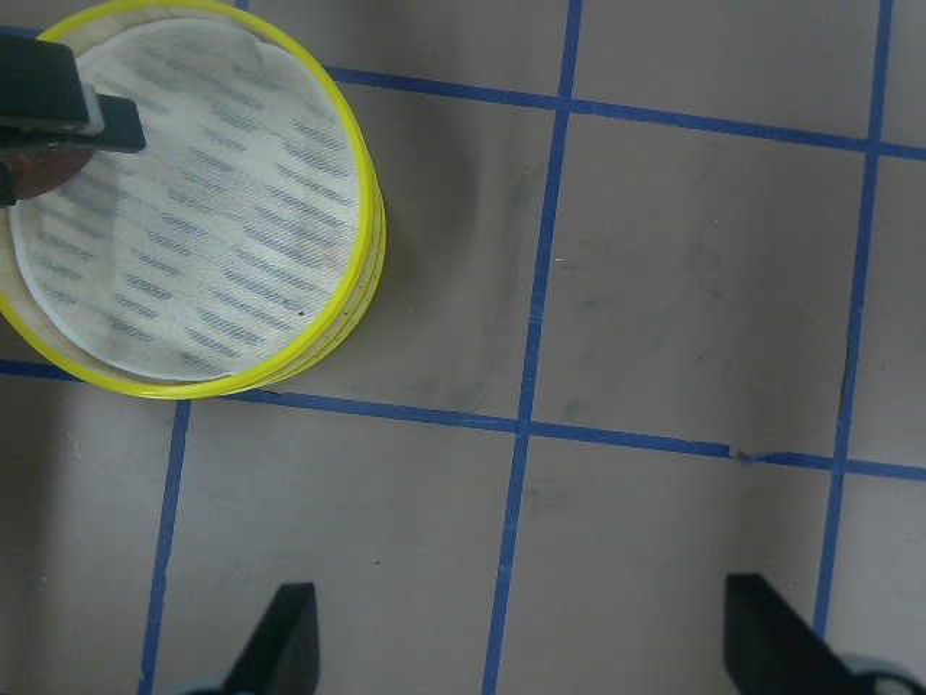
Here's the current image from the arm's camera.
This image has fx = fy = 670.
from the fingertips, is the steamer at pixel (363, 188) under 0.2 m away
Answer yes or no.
No
